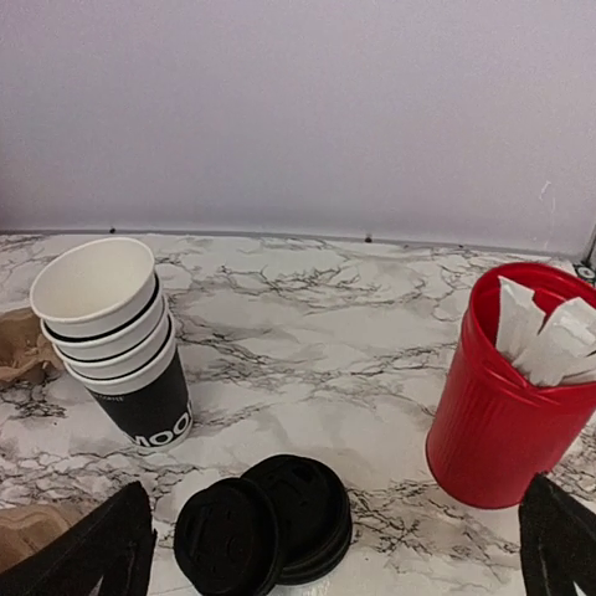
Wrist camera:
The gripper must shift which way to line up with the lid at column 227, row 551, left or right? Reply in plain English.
To reach the lid at column 227, row 551, the hand has to go left.
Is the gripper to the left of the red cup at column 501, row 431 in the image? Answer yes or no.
yes
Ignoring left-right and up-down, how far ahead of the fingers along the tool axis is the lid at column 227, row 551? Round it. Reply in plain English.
The forward distance from the fingertips along the gripper's pointing direction to the lid at column 227, row 551 is 7 cm.
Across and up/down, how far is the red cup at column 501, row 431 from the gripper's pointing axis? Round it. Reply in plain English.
To line the gripper up with the red cup at column 501, row 431 in its own frame, it should move 10 cm to the right and 8 cm down.
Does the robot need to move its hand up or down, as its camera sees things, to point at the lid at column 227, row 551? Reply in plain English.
To be aimed dead at the lid at column 227, row 551, I should move in my camera view down.
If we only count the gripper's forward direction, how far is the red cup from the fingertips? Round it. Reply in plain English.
The forward distance from the fingertips along the gripper's pointing direction to the red cup is 11 cm.
